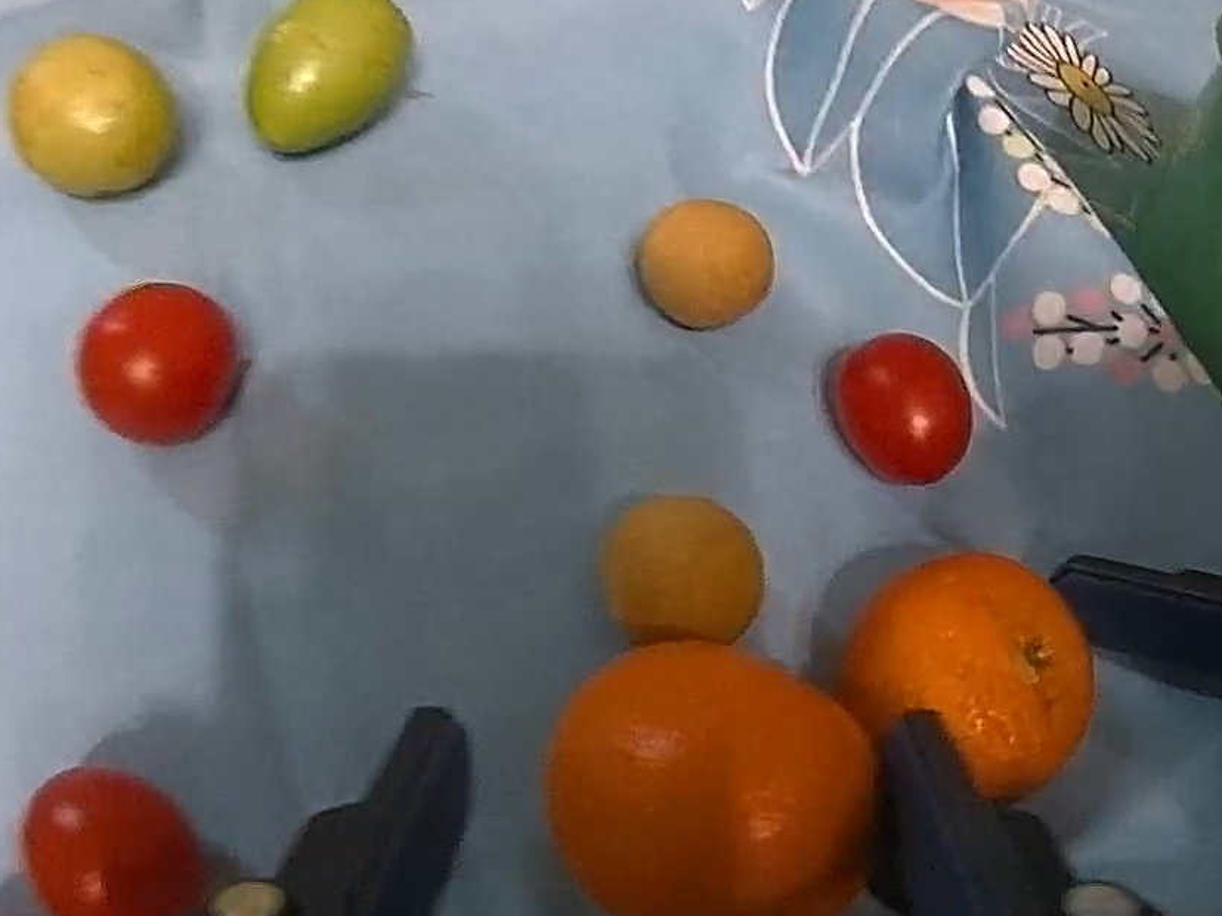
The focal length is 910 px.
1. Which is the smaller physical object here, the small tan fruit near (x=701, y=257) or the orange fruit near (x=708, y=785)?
The small tan fruit
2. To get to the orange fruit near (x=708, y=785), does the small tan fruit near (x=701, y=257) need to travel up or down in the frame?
Down
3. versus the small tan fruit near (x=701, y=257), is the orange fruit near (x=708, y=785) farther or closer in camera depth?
Closer
